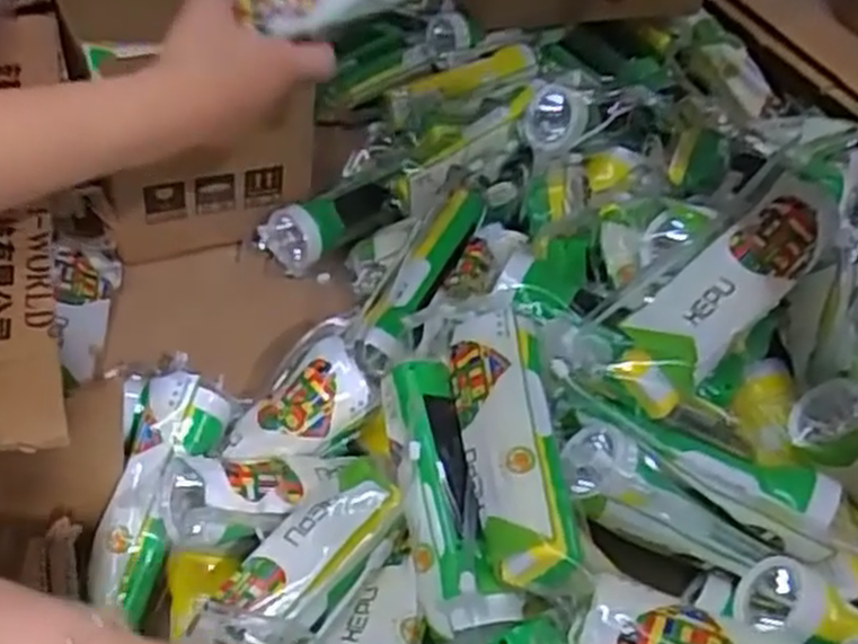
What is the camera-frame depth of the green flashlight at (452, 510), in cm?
52.2
